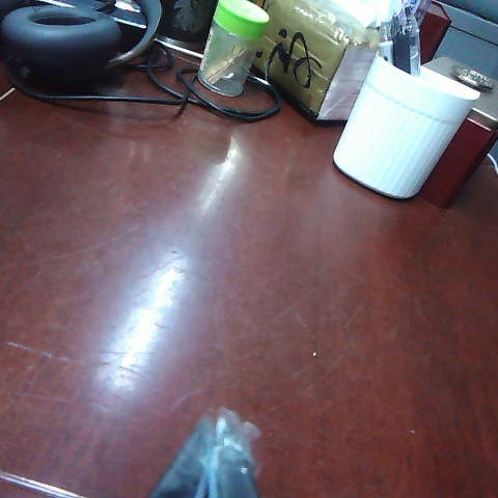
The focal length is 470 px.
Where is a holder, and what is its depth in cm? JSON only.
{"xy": [402, 127], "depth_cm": 38.1}
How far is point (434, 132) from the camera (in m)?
0.377
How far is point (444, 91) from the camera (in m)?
0.358
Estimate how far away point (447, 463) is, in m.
0.229
